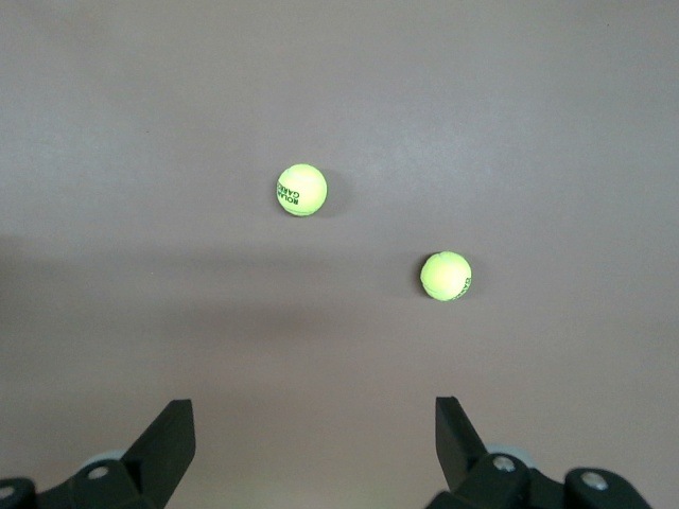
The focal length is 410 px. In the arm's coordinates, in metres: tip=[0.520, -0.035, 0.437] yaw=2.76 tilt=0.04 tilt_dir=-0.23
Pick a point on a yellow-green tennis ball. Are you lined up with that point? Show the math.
Yellow-green tennis ball: at (302, 188)
Spot straight below the gripper: (344, 259)
Error right in the image ≈ -0.050 m
Error up in the image ≈ 0.103 m
Image right, in the arm's axes = (cos(yaw), sin(yaw)) = (cos(2.76), sin(2.76)) = (-0.928, 0.372)
Image up, in the arm's axes = (-sin(yaw), cos(yaw)) = (-0.372, -0.928)
Move = error right × image right + error up × image up = -0.050 × (-0.928, 0.372) + 0.103 × (-0.372, -0.928) = (0.008, -0.114) m
New position = tip + move = (0.520, -0.035) + (0.008, -0.114) = (0.528, -0.149) m
Length of the move = √(0.008² + (-0.114)²) = 0.114 m
Lined up (within 0.02 m)? 0.114 ≥ 0.02, so no
